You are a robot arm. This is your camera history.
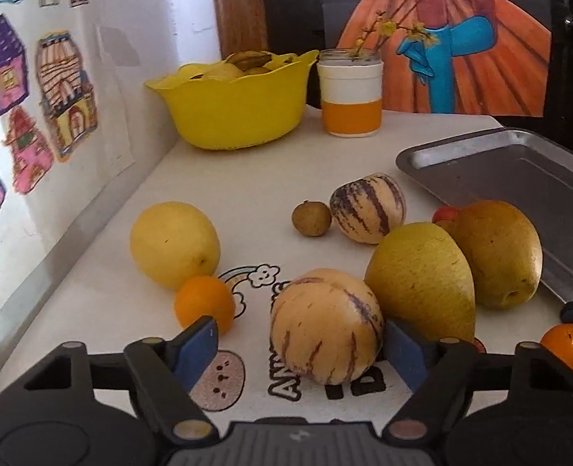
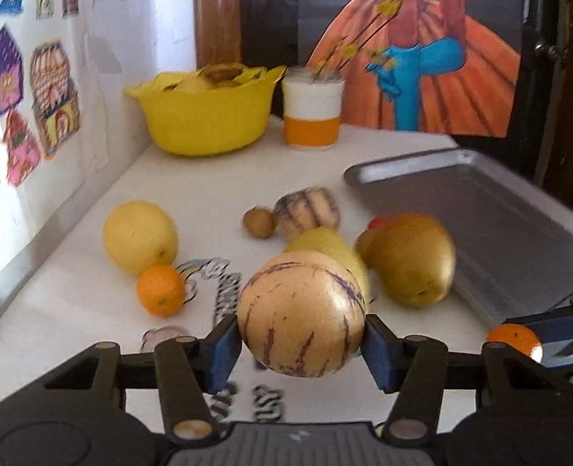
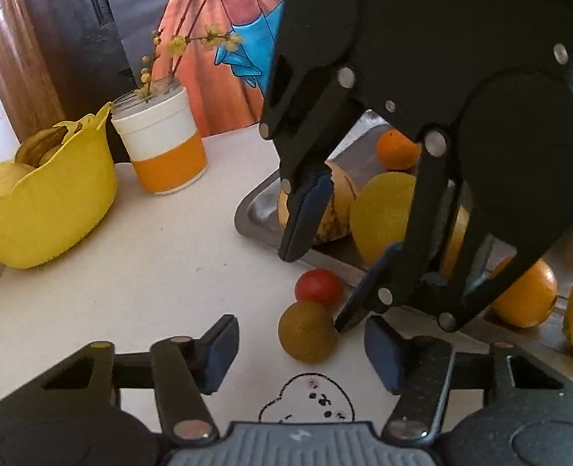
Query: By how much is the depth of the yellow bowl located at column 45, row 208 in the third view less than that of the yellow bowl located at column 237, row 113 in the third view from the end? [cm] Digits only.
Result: 11.4
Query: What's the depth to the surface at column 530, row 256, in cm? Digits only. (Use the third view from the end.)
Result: 16.0
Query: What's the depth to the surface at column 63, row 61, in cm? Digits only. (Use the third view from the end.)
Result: 23.4
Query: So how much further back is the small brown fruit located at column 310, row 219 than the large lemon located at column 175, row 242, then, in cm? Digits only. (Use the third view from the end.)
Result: 5.5
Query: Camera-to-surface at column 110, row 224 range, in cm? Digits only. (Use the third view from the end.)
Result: 30.8
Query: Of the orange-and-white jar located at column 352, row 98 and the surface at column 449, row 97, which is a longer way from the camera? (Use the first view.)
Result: surface at column 449, row 97
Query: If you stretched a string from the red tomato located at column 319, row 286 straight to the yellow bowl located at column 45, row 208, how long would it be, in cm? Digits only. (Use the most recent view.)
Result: 24.2
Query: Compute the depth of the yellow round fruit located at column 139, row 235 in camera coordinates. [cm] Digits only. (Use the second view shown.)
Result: 23.5
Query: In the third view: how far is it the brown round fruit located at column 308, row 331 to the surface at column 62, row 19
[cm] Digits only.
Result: 67.2
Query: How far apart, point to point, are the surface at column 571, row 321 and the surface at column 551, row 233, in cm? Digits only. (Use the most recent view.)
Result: 7.0
